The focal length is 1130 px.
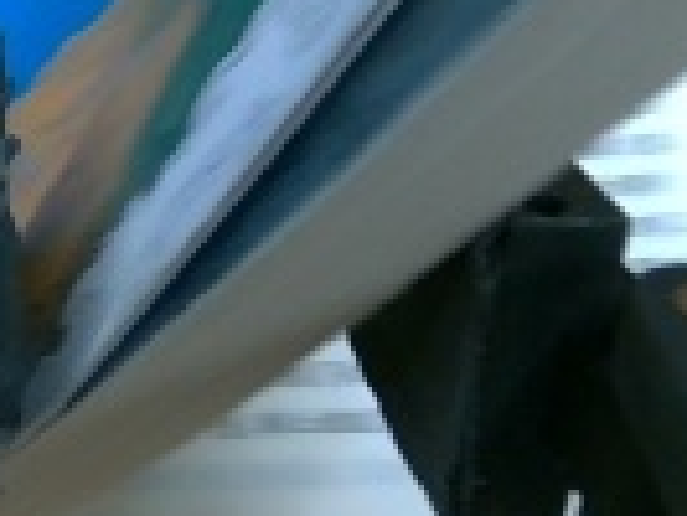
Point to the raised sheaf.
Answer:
(513, 28)

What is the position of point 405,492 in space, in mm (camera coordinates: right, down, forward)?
(7, 32, 162)

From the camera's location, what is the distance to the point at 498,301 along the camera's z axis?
0.08 m

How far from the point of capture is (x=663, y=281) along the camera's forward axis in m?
0.08

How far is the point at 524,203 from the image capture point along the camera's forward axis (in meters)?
0.08

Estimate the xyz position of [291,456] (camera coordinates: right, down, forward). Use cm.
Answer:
(-0.8, 2.8, 16.3)

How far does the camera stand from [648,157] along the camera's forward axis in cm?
19.3

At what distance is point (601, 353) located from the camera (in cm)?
8.6

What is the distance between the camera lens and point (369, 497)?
16.1 centimetres

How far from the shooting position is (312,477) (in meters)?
0.16

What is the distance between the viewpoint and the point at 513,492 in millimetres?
90
